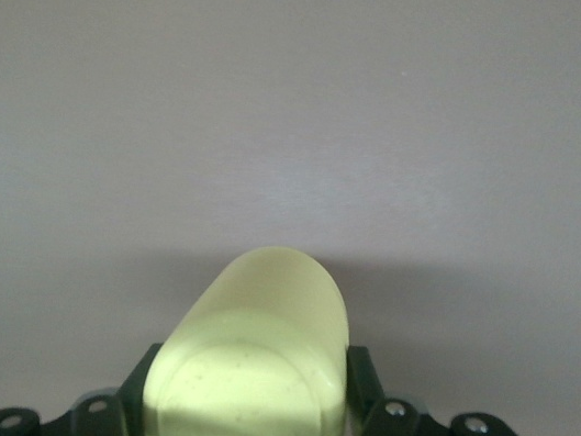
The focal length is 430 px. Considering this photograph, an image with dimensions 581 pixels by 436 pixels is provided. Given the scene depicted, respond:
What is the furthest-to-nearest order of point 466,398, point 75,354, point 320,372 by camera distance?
point 75,354 → point 466,398 → point 320,372

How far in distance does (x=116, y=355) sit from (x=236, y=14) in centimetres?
22.8

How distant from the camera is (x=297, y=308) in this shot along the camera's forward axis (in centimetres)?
12.9

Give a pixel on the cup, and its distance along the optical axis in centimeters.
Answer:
(254, 368), 10.8 centimeters

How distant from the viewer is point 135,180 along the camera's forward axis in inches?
10.60

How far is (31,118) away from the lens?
27.7 centimetres

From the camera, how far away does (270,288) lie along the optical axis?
0.461 ft

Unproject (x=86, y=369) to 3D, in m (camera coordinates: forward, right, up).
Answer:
(0.268, -0.129, -0.096)

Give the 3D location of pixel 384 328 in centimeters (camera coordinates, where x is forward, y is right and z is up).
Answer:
(25.3, 5.6, -6.6)

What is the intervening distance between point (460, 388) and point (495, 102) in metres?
0.17

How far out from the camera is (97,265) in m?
0.27

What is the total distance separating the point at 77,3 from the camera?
276mm

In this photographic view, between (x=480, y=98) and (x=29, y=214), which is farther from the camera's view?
(x=29, y=214)

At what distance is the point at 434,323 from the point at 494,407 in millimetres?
59

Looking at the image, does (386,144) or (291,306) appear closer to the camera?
(291,306)

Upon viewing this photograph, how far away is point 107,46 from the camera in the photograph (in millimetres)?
274

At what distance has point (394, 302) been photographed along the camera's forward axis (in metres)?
0.25

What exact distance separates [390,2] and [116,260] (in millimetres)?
235
